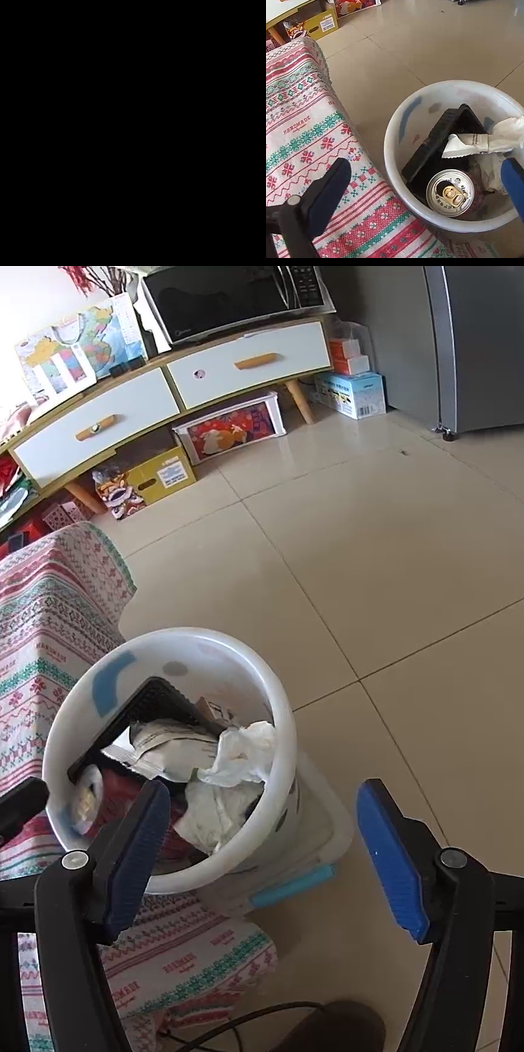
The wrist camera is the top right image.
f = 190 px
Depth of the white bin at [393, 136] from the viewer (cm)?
20.2cm
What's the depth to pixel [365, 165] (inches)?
7.1in
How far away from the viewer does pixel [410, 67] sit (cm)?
68.2cm
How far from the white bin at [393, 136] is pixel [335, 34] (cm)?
89.3cm
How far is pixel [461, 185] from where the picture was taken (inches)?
6.5in
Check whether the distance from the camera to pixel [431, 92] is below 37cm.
Yes
